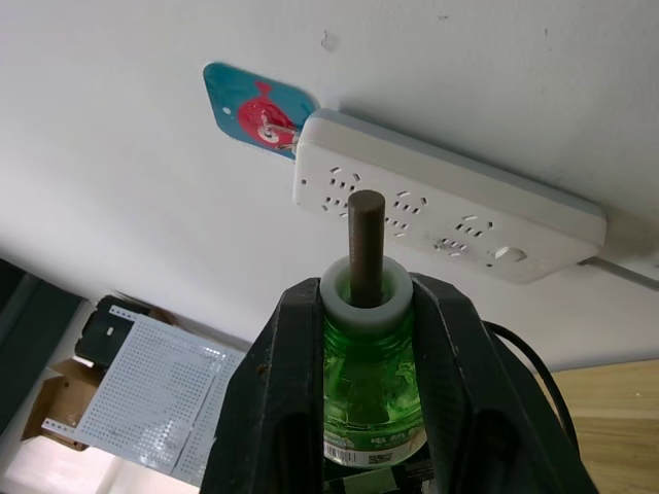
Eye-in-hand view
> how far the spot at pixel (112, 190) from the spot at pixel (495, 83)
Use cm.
Best guess: 50.8 centimetres.
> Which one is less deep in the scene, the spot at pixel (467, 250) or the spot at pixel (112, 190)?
The closer one is the spot at pixel (467, 250).
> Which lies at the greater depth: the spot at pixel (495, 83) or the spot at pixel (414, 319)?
The spot at pixel (495, 83) is more distant.
